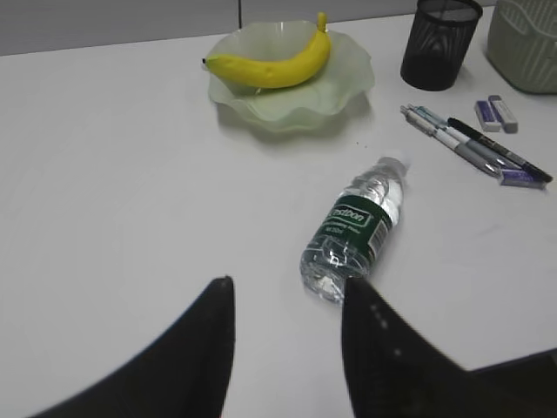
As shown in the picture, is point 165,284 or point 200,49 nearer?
point 165,284

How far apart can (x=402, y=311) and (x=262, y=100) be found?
12.76 inches

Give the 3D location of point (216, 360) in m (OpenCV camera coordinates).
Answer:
(-0.014, 0.037, 0.094)

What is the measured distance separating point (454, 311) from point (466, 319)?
0.037 feet

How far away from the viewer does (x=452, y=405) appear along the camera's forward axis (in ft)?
0.208

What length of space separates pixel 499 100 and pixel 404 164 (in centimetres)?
20.8

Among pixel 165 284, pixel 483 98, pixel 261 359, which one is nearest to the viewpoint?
pixel 261 359

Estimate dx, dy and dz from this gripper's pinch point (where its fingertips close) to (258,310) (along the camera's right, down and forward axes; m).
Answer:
(-0.021, 0.068, 0.256)

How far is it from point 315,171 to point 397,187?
0.102m

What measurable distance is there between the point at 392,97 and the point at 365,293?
51.9 cm

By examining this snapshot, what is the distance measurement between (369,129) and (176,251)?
0.926ft

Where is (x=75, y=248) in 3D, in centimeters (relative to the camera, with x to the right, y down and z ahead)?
(-19.6, 5.4, 41.4)

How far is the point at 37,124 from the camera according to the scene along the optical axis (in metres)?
0.532

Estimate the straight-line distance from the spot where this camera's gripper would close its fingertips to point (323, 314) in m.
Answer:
0.266

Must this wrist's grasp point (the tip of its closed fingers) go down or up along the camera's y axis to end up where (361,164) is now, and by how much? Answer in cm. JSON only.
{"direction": "up", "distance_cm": 6.8}

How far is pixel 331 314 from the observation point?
14.73 inches

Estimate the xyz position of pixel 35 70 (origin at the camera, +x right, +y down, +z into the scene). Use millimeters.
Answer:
(-343, -171, 608)

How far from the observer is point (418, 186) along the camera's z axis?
18.75 inches

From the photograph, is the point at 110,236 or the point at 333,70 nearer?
the point at 110,236

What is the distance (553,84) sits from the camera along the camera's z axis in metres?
0.573

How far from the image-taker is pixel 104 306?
1.232ft

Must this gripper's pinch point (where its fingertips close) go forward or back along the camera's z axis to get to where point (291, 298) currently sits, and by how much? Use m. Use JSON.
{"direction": "forward", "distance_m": 0.264}

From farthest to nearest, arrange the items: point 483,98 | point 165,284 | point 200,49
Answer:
point 200,49 → point 483,98 → point 165,284

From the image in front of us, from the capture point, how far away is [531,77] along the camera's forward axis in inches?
22.53

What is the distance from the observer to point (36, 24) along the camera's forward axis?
613mm

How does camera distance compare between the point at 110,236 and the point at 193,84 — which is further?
the point at 193,84

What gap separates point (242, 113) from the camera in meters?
0.513
